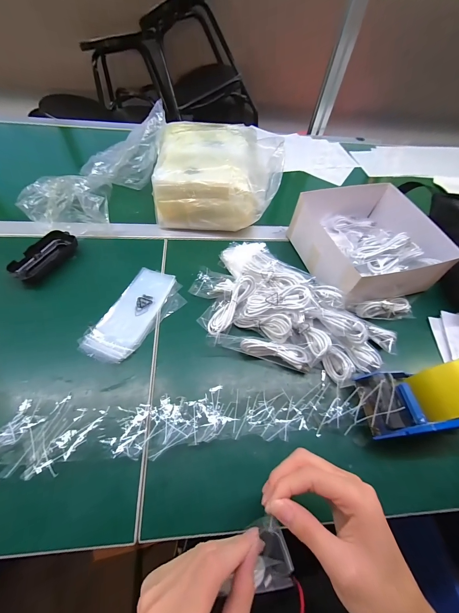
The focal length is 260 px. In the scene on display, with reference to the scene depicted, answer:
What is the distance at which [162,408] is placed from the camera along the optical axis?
33.2cm

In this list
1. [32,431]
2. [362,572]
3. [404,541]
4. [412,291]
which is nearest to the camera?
[362,572]

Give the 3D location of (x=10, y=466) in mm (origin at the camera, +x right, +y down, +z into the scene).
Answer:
(-230, 169, 269)

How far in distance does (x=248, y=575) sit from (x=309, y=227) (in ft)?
1.436

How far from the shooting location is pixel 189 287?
0.439 metres

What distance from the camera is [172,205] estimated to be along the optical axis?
1.553ft

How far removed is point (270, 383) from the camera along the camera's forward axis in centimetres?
35.9

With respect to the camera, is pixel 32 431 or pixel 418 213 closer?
pixel 32 431

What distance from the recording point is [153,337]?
388 mm

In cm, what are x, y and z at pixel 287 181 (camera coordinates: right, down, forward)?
(20.2, -43.5, 89.0)

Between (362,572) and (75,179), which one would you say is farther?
(75,179)

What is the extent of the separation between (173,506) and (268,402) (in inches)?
6.32

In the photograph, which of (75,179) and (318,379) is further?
(75,179)

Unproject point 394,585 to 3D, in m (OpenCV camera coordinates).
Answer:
(0.115, 0.194, 0.178)

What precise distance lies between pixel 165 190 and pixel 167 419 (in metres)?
0.368

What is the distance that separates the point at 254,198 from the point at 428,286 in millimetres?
348

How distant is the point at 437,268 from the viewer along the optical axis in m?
0.434

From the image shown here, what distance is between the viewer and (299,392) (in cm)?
35.7

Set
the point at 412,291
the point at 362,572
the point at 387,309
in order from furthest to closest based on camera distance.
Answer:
the point at 412,291 > the point at 387,309 > the point at 362,572

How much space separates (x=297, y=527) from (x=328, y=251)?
352 mm

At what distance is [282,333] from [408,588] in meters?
0.249

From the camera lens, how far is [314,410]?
0.339 meters

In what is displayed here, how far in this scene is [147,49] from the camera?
1.083m
